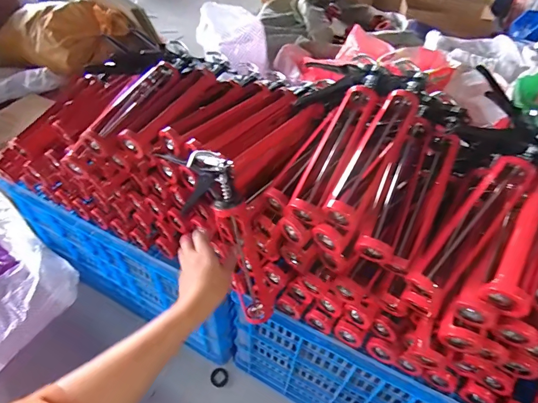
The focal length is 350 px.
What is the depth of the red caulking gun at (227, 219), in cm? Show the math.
Opposite edges: (192, 151), (263, 322)
Physical size ≈ 32.4 cm
Size in the image = √((263 − 192)² + (322 − 151)²) = 185 px
Depth = focal length × physical size ÷ size in the image = 350 × 32.4 ÷ 185 = 61.3 cm
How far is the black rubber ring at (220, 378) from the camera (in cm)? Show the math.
Opposite edges: (219, 367), (219, 387)
Physical size ≈ 5.6 cm
Size in the image = 387 − 367 = 20 px
Depth = focal length × physical size ÷ size in the image = 350 × 5.6 ÷ 20 = 98.0 cm
